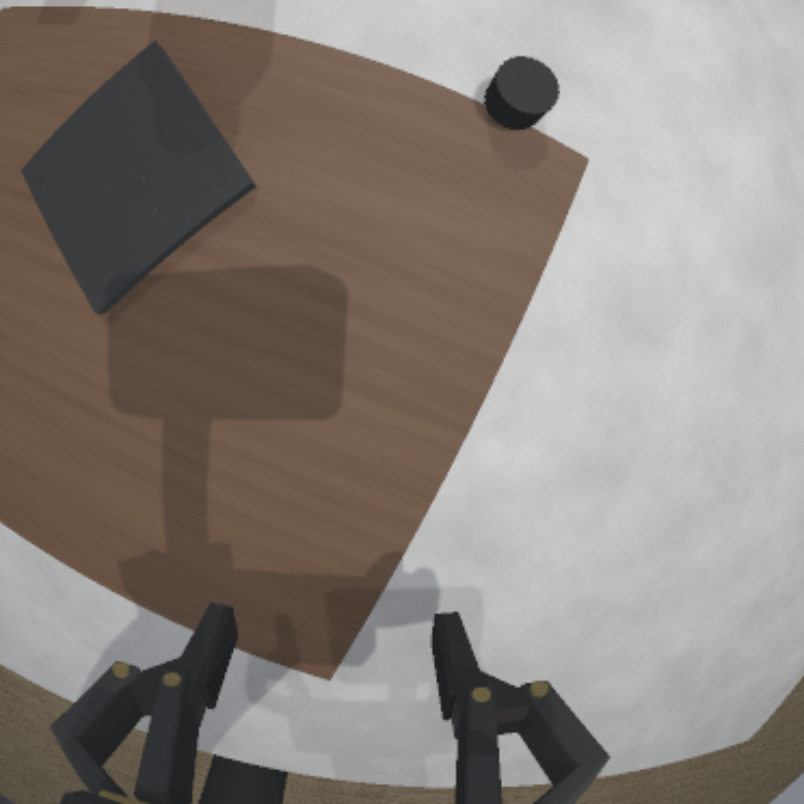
The cap, left of the hand or right of it?

right

What's the planar correction from the current tool axis to the surface at (197, 485) (m)? A rough figure will do. Digits only. Positive means left and down.

0.06, -0.02

Need the left-right offset of the tile at (132, 176) wrt the fingertips. [m] A rough figure will do. Digits only. Use signs: + is left.

0.08

